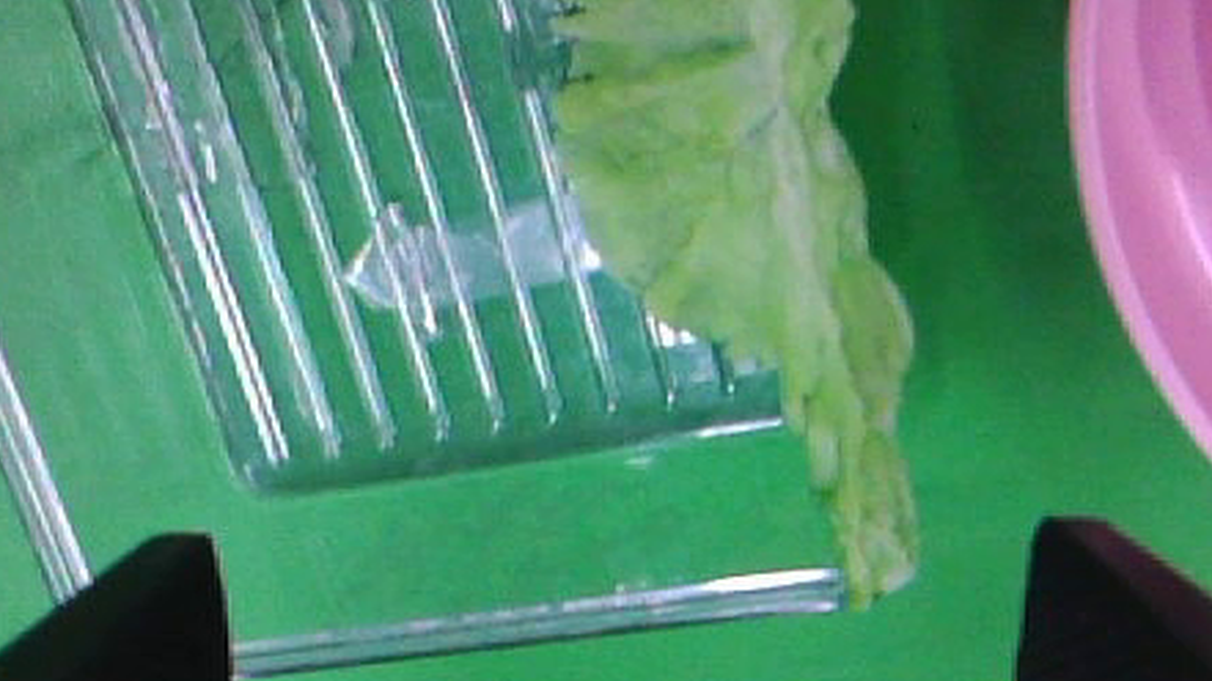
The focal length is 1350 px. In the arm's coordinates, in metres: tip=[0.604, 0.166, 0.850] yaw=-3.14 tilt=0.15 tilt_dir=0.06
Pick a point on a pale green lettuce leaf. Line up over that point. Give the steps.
Pale green lettuce leaf: at (707, 160)
Spot straight below the gripper: (705, 222)
Error right in the picture ≈ 0.000 m
Error up in the picture ≈ 0.010 m
Picture right, in the arm's axes = (cos(yaw), sin(yaw)) = (cos(-3.14), sin(-3.14)) = (-1.000, -0.002)
Picture up, in the arm's axes = (-sin(yaw), cos(yaw)) = (0.002, -1.000)
Move = error right * picture right + error up * picture up = 0.000 * (-1.000, -0.002) + 0.010 * (0.002, -1.000) = (0.000, -0.010) m
Target = tip + move = (0.604, 0.166) + (0.000, -0.010) = (0.604, 0.156) m
Distance to move = sqrt(0.000^2 + (-0.010)^2) = 0.010 m
Already lined up (within 0.02 m)? 0.010 < 0.02, so yes
